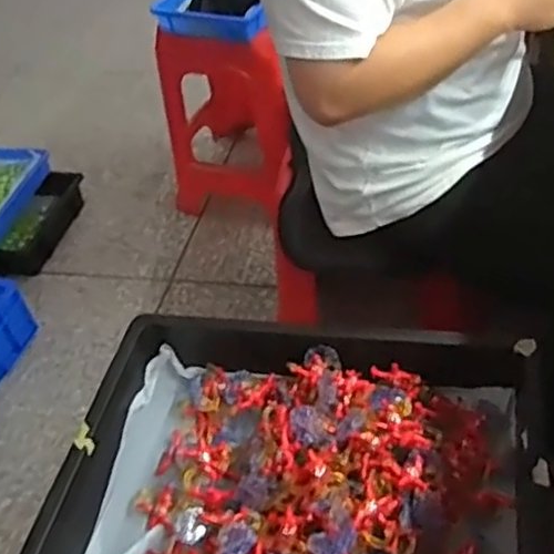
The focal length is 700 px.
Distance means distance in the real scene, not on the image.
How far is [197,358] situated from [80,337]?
0.768 meters

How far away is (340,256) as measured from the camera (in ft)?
3.219

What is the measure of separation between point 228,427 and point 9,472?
74.7 cm

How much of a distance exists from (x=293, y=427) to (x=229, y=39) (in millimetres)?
993

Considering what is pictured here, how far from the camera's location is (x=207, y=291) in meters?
1.556

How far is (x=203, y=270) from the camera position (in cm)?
161.2

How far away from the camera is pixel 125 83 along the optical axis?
2.123 meters

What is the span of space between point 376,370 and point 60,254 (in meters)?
1.176

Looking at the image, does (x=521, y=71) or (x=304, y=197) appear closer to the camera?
(x=521, y=71)

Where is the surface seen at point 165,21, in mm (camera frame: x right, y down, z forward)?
(-229, -531, 1452)

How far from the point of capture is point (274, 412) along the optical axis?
28.96 inches

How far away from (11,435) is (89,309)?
1.012 feet

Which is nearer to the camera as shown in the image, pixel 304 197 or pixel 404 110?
pixel 404 110

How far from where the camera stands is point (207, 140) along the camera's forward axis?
192.9 centimetres

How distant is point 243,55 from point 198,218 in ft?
1.413

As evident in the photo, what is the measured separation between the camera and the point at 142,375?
2.588 feet

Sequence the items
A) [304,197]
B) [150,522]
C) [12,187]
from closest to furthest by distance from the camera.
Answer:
[150,522] → [304,197] → [12,187]

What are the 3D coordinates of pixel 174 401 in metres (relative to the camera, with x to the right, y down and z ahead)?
(-0.115, 0.141, 0.819)

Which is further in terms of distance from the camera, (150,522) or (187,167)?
(187,167)

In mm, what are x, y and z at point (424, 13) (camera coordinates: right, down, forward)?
(158, -281, 724)

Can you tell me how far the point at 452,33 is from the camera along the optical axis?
0.700 meters

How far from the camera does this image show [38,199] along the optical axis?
1783mm

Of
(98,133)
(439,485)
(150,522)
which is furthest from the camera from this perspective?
(98,133)
